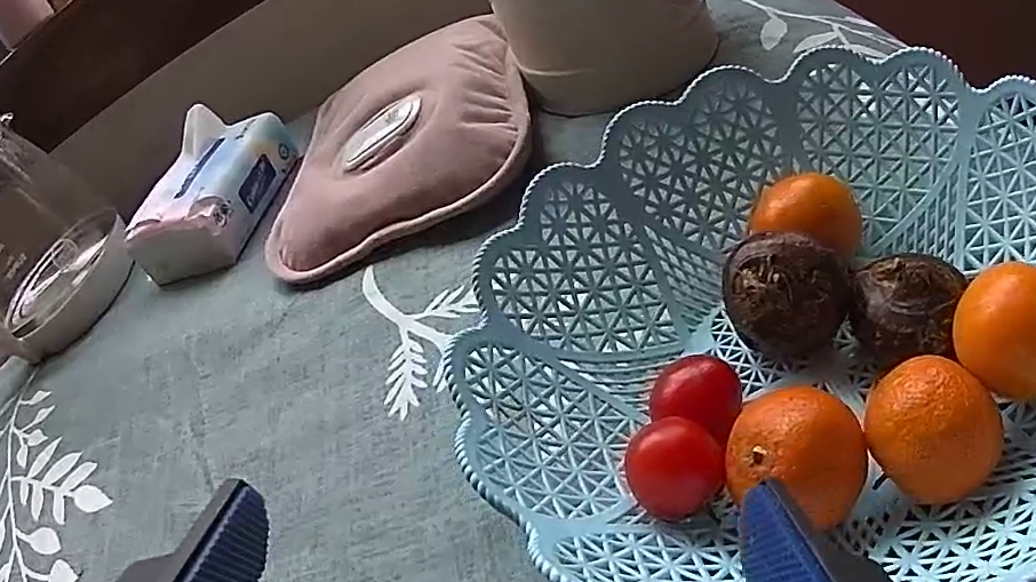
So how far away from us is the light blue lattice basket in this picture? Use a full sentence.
The scene depth at the light blue lattice basket is 10.0in.
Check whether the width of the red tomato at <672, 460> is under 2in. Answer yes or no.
yes
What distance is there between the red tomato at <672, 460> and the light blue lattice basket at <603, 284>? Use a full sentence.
The estimated distance from the light blue lattice basket at <603, 284> to the red tomato at <672, 460> is 3.5in.
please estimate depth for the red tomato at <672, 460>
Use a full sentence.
The red tomato at <672, 460> lies at roughly 7.1in from the camera.
